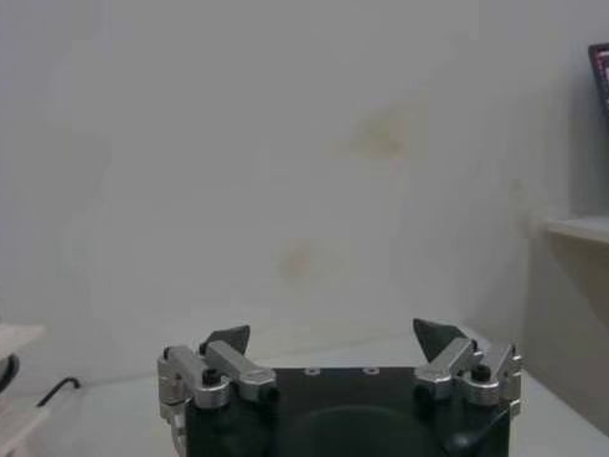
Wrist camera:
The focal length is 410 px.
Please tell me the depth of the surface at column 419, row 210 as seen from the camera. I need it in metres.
Around 0.628 m
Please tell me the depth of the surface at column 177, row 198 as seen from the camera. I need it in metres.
Around 0.600 m
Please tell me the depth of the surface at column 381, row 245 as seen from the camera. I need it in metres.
Around 0.629 m
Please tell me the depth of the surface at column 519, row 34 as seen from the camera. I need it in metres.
Around 0.614 m
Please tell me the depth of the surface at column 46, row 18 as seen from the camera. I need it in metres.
Around 0.563 m
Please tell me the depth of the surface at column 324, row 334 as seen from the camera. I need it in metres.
Around 0.636 m
